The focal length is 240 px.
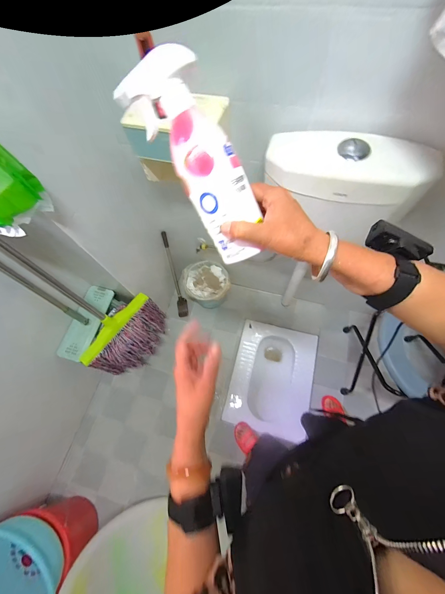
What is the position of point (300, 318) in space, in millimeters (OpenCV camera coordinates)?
(475, 131, 1458)

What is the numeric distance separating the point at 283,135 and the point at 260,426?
1281 mm

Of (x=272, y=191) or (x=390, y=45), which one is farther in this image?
(x=390, y=45)

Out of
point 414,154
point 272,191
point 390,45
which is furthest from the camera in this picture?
point 414,154

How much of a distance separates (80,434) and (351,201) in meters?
1.561

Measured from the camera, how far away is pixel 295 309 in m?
1.464

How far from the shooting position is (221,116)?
54.8 centimetres

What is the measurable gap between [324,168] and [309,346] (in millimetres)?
1068

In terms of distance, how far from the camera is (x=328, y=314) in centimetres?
140.7

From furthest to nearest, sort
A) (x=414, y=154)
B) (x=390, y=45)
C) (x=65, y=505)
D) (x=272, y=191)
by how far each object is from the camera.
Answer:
(x=65, y=505) → (x=414, y=154) → (x=390, y=45) → (x=272, y=191)

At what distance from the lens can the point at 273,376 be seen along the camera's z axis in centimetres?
138.7

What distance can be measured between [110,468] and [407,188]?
1637mm

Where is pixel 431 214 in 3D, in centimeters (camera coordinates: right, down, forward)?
(101.1, -39.8, 115.7)

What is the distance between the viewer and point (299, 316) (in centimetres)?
145.8

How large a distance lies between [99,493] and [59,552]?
365 mm

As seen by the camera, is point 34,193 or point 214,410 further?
point 214,410

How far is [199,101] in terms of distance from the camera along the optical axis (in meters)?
0.577

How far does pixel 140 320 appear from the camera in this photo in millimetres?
1048

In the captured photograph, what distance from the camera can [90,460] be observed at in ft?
3.979

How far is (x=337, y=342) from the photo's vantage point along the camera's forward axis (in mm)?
1372

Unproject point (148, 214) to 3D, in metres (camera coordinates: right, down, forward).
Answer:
(-0.328, -0.365, 1.062)

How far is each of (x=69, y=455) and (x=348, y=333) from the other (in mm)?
1607

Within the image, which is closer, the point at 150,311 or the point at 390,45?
the point at 390,45
